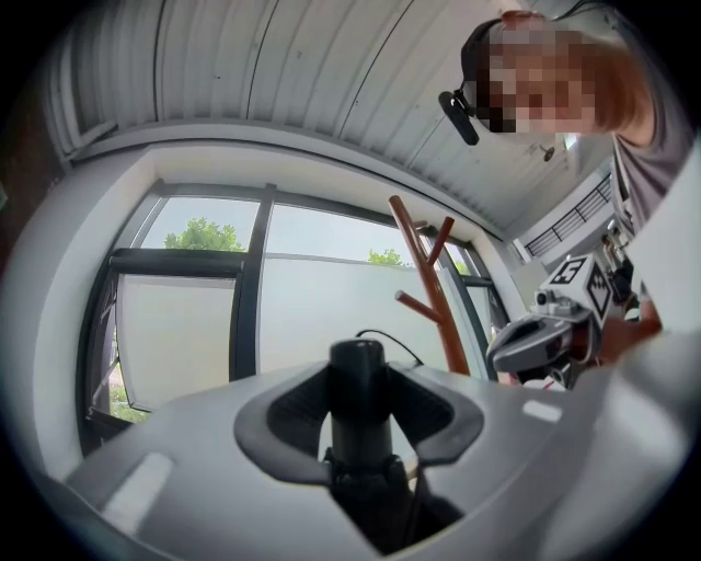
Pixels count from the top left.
| farther item, pixel (297, 214) vs pixel (236, 289) | Pixel (297, 214) |
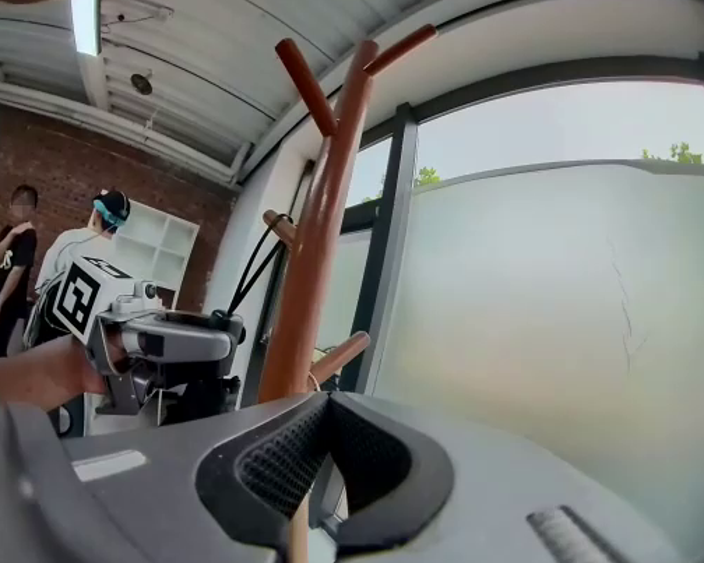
| farther item, pixel (485, 348) vs pixel (199, 189) | Pixel (199, 189) |
